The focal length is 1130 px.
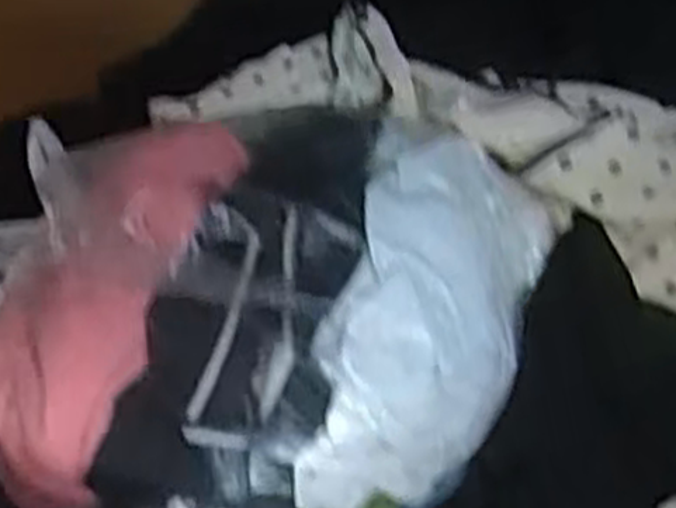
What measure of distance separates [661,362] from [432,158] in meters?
0.17

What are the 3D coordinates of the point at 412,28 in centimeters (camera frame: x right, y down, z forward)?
(4.5, -13.4, 67.7)

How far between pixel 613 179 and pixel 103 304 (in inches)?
10.67

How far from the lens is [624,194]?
0.59 meters

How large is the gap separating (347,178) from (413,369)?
101mm

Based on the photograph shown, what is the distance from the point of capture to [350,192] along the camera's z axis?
55.3 cm

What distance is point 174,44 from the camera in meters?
0.96

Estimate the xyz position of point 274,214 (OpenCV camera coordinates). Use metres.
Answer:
(-0.031, -0.019, 0.557)

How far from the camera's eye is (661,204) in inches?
22.95

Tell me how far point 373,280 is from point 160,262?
0.10m

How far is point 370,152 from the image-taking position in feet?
1.91

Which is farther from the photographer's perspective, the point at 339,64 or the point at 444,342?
the point at 339,64

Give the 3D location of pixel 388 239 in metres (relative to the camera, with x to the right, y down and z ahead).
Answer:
(0.025, -0.007, 0.548)

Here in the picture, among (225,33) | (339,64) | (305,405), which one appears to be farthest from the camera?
(225,33)

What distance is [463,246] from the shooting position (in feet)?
1.83

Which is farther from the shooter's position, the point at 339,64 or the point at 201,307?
the point at 339,64

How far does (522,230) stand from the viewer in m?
0.61

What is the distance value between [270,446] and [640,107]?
0.28 meters

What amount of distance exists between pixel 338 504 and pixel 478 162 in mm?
202

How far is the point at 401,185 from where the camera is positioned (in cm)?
57.1

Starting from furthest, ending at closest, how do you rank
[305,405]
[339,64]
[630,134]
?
[339,64]
[630,134]
[305,405]

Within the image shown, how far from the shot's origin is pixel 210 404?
0.53 m
